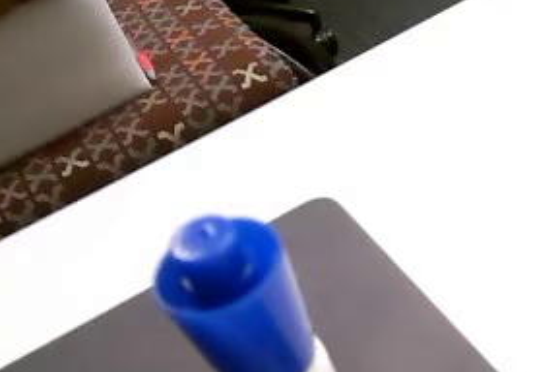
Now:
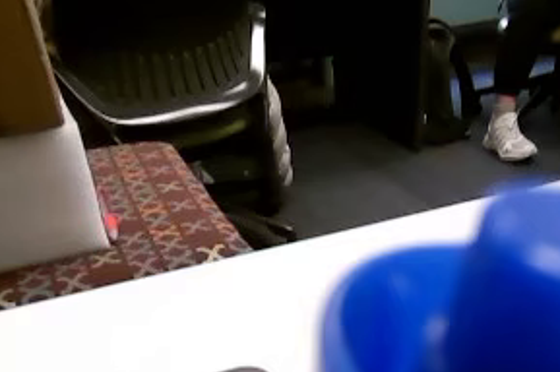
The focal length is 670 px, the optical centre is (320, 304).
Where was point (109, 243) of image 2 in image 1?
[150, 83]
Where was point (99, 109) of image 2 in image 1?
out of view
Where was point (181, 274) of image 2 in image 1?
[240, 125]
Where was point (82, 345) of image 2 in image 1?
[182, 207]
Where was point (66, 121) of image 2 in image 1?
out of view
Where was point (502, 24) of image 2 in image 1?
out of view
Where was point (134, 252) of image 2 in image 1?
[176, 88]
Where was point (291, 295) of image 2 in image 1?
[338, 127]
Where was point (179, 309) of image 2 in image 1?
[248, 159]
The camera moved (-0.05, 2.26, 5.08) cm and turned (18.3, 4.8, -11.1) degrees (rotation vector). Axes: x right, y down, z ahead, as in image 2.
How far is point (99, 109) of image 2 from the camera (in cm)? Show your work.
Match in image 1: out of view, so can't triangulate
Depth ≈ 126.2 cm
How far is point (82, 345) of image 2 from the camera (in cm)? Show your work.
Match in image 1: (182, 207)
Lens distortion: small
With the camera's turn undone = (182, 207) rotated by (-18.3, -4.8, 11.1) degrees = (123, 391)
Shift in y = 391 - 345 = 46 px
Pixels from centre = 391 - 304 = 87 px
Depth = (focal length * move down - pixels from centre * move ahead) / shift = (670 * 2.26 - 87 * 5.08) / 46 = (1514.2 - 441.96) / 46 = 1072.24 / 46 = 23.3 cm
